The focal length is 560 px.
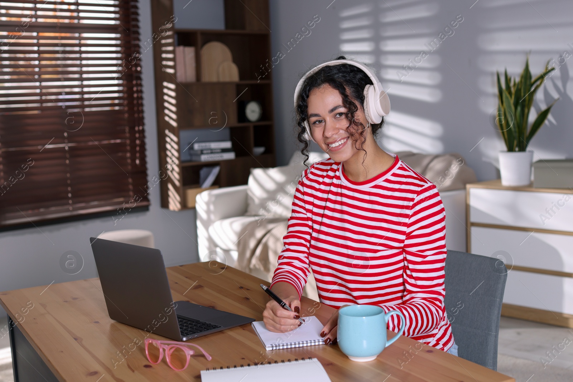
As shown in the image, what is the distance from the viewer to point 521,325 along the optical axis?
2.86 metres

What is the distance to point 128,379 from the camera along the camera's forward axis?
36.6 inches

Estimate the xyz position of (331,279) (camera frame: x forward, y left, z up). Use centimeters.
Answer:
(142, -11, -22)

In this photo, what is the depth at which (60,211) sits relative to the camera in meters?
3.89

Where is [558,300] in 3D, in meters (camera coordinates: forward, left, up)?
(2.80, -1.36, -0.55)

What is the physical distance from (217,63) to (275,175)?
116 cm

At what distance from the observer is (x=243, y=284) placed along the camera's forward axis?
146cm

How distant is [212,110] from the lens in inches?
174

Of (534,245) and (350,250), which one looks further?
(534,245)

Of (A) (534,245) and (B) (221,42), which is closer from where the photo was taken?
(A) (534,245)

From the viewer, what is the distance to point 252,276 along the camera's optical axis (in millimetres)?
1534

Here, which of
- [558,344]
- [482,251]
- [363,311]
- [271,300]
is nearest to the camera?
[363,311]

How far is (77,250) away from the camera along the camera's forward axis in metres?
3.97

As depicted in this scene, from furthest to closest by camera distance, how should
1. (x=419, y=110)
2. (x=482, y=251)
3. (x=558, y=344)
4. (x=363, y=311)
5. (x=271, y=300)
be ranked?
1. (x=419, y=110)
2. (x=482, y=251)
3. (x=558, y=344)
4. (x=271, y=300)
5. (x=363, y=311)

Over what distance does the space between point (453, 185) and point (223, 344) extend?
241cm

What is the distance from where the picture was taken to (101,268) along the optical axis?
123 centimetres

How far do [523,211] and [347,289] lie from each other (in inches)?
73.0

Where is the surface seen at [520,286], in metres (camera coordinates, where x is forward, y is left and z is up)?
(2.93, -1.22, -0.50)

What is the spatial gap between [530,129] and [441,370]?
2413 millimetres

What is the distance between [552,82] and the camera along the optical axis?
2.99 m

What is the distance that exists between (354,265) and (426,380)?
0.51m

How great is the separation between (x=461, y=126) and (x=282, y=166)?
1.77m

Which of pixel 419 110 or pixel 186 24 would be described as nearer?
pixel 419 110
